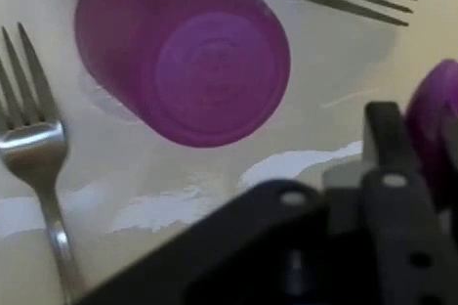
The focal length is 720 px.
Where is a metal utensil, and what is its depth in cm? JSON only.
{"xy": [28, 130], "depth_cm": 30.2}
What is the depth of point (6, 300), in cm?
31.5
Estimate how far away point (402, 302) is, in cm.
8.9
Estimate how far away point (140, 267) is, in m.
0.10
